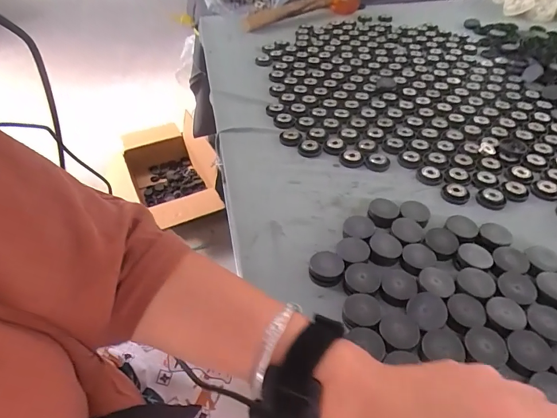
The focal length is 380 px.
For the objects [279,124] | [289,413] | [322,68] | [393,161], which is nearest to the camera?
[289,413]

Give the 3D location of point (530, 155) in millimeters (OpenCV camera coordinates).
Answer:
(343, -73, 522)

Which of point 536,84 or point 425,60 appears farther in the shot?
point 425,60

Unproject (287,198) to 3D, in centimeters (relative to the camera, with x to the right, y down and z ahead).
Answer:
(1.1, -1.2, 46.9)

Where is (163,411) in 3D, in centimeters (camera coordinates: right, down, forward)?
(-8.9, 15.7, 29.8)

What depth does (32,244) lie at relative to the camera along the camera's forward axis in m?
0.197

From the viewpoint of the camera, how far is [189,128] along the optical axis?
1.501 m

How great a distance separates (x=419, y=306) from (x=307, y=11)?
2.593 ft

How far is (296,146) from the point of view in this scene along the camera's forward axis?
538 mm

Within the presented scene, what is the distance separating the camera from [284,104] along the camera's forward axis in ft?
2.025

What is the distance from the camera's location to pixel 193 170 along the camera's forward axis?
62.13 inches

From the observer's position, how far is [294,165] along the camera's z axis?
513mm

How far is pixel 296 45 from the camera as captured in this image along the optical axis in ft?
2.622

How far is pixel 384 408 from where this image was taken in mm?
198

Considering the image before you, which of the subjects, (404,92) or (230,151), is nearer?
(230,151)

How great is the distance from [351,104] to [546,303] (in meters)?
0.395

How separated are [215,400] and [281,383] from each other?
0.578 feet

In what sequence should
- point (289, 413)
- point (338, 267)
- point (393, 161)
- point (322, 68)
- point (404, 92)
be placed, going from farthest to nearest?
point (322, 68), point (404, 92), point (393, 161), point (338, 267), point (289, 413)

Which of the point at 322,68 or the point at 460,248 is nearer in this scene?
the point at 460,248

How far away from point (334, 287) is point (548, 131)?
17.35 inches

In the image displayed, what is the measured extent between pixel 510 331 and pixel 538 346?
0.076 ft

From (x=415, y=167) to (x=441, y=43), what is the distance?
444 millimetres

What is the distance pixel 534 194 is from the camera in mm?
469
